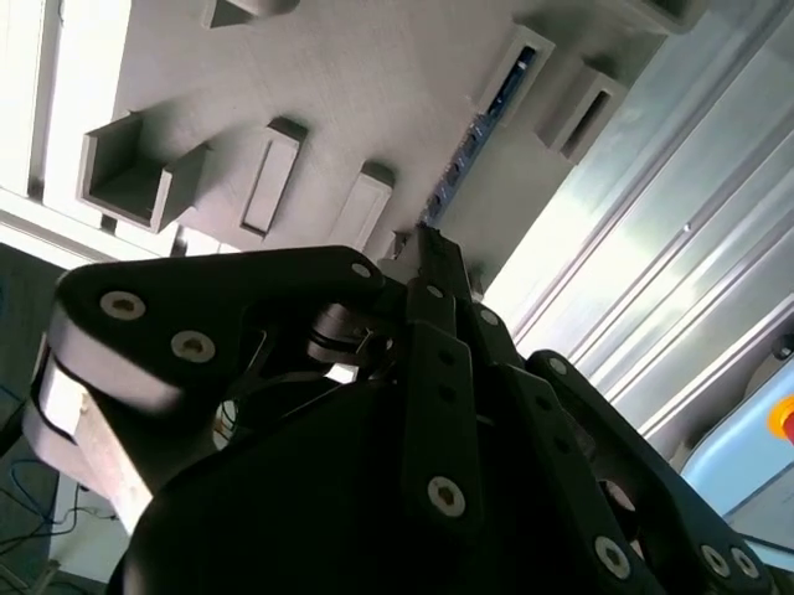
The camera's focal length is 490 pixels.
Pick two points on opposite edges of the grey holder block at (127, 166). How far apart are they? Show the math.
Real size ≈ 5.2 cm
Opposite edges: (83, 145), (194, 198)
Size in pixels = √((194 − 83)² + (198 − 145)²) = 123 px
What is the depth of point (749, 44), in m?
0.21
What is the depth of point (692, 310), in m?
0.28
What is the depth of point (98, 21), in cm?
21.5
